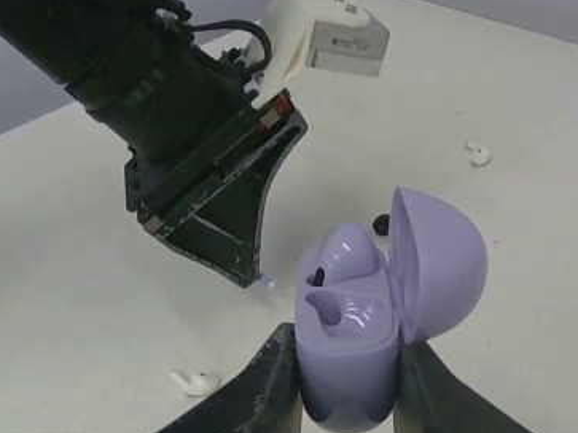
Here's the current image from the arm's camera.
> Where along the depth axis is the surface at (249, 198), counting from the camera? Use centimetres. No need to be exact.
34
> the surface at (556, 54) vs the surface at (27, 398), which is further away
surface at (556, 54)
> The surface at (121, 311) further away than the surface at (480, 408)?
yes
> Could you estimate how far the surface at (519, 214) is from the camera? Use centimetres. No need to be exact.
44
